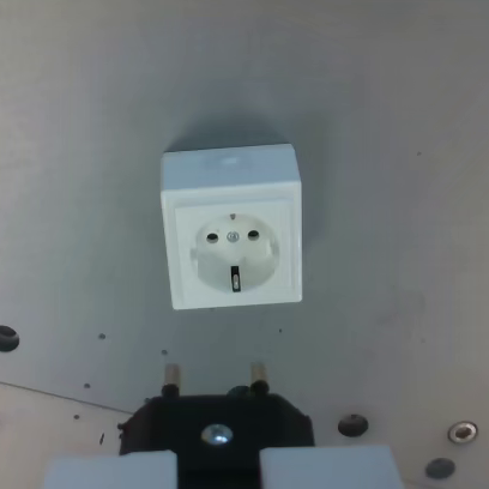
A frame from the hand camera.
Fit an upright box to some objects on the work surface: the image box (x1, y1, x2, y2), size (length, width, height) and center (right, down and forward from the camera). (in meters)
white power socket: [161, 145, 302, 309]; [0.061, 0.059, 0.049]; [-0.006, -0.010, 0.340] m

